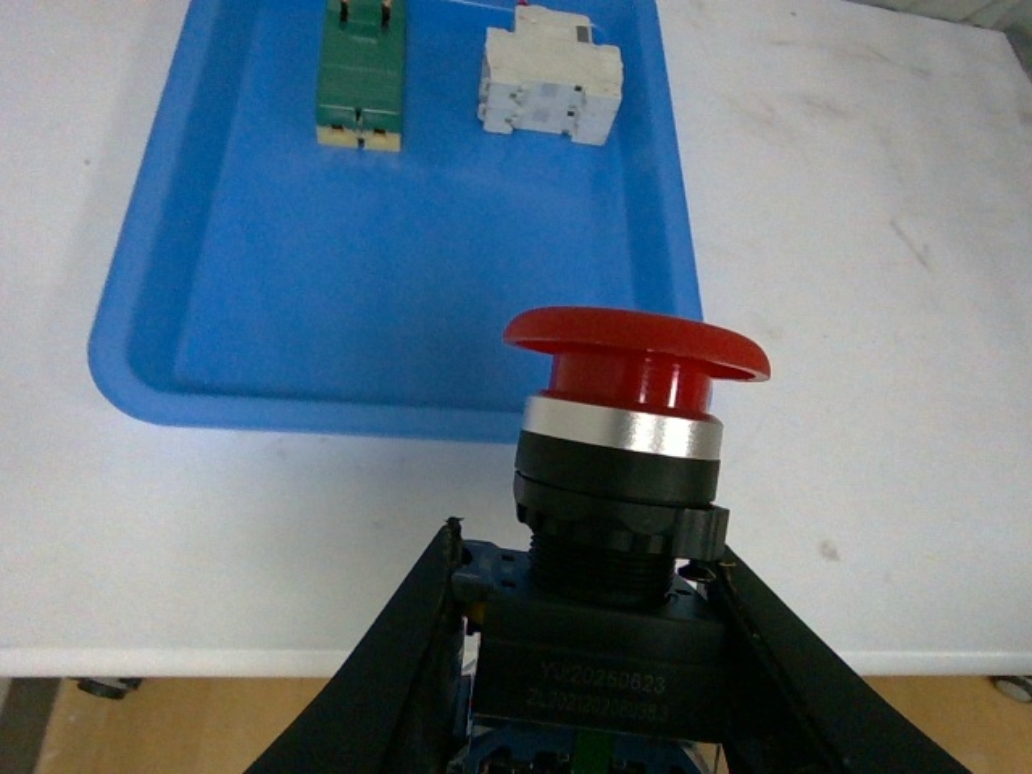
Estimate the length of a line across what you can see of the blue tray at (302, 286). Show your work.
True size ≈ 25.8 cm
Edge pixels: (126, 220), (686, 220)
Size in the image = 686 - 126 = 560 px
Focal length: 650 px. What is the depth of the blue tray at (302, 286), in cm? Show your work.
Depth = focal length * true size / size in the image = 650 * 25.8 / 560 = 29.9 cm
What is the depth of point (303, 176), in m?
0.331
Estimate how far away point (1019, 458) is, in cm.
35.5
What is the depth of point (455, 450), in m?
0.290
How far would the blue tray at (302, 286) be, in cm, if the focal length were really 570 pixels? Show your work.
Depth = focal length * true size / size in the image = 570 * 25.8 / 560 = 26.3 cm
